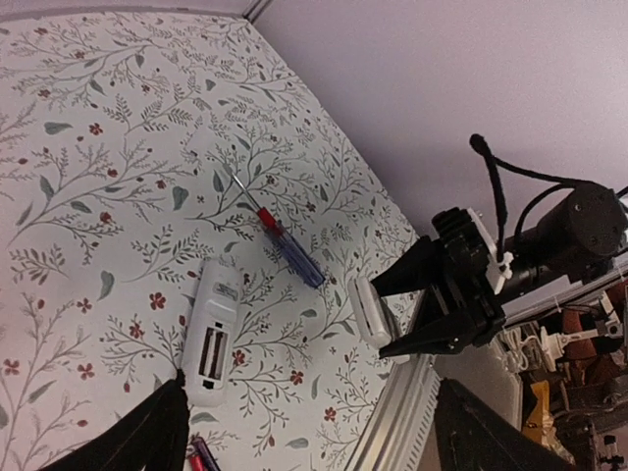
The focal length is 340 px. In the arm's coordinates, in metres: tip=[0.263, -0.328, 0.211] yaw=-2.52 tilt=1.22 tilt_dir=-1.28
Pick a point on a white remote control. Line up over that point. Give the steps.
White remote control: at (212, 329)
Going straight down, the gripper lands at: (139, 411)
Error right in the picture ≈ 0.048 m
Error up in the picture ≈ 0.085 m
Picture right, in the arm's axes = (cos(yaw), sin(yaw)) = (cos(-2.52), sin(-2.52)) = (-0.813, -0.582)
Picture up, in the arm's axes = (-sin(yaw), cos(yaw)) = (0.582, -0.813)
Move = error right · picture right + error up · picture up = 0.048 · (-0.813, -0.582) + 0.085 · (0.582, -0.813) = (0.010, -0.097) m
New position = tip + move = (0.263, -0.328) + (0.010, -0.097) = (0.273, -0.425) m
Length of the move = √(0.010² + (-0.097)²) = 0.098 m
Lined up before the move (within 0.02 m)? 0.098 ≥ 0.02, so no
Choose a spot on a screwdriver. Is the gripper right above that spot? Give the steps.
Screwdriver: at (290, 249)
Going straight down, the gripper lands at: (139, 411)
Error right in the picture ≈ 0.135 m
Error up in the picture ≈ 0.211 m
Picture right, in the arm's axes = (cos(yaw), sin(yaw)) = (cos(-2.52), sin(-2.52)) = (-0.813, -0.582)
Picture up, in the arm's axes = (-sin(yaw), cos(yaw)) = (0.582, -0.813)
Move = error right · picture right + error up · picture up = 0.135 · (-0.813, -0.582) + 0.211 · (0.582, -0.813) = (0.013, -0.250) m
New position = tip + move = (0.263, -0.328) + (0.013, -0.250) = (0.276, -0.578) m
Length of the move = √(0.013² + (-0.250)²) = 0.250 m
Lined up (within 0.02 m)? 0.250 ≥ 0.02, so no
